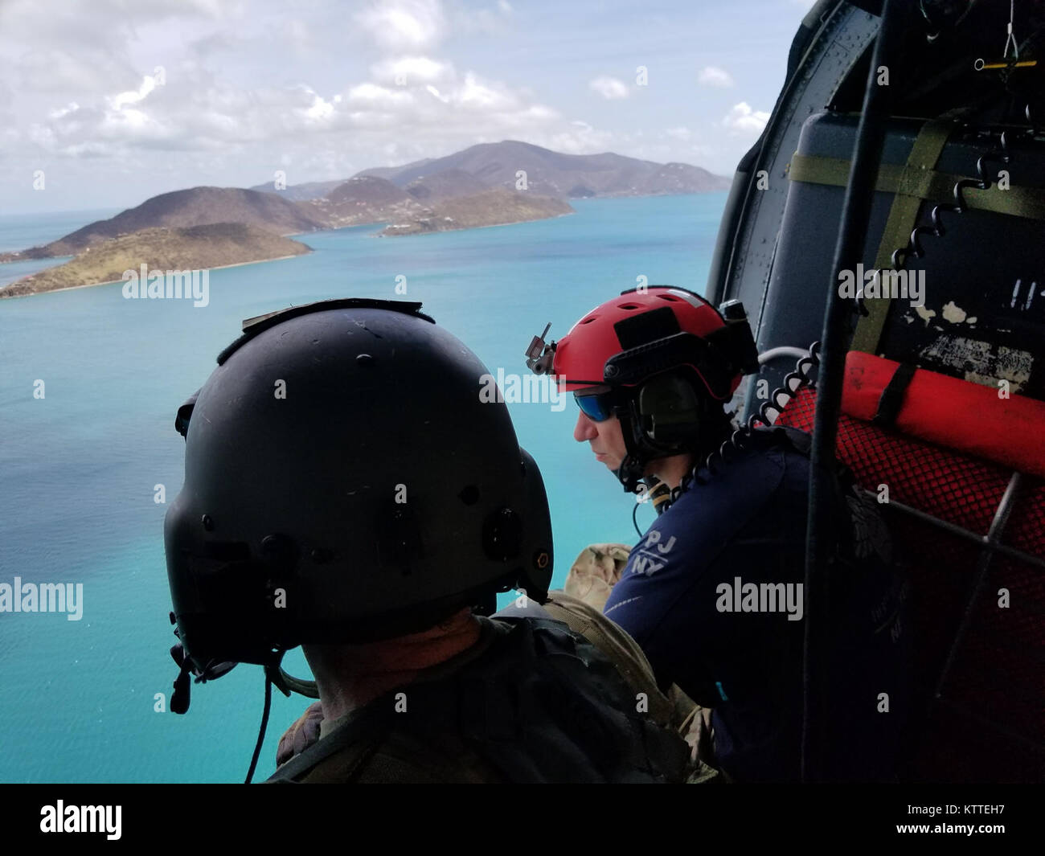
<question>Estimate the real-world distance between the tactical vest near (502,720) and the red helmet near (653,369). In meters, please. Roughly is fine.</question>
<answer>0.6 m</answer>
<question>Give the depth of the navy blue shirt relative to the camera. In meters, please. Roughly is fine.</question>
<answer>1.2 m</answer>
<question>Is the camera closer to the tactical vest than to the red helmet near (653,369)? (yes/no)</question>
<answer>yes</answer>
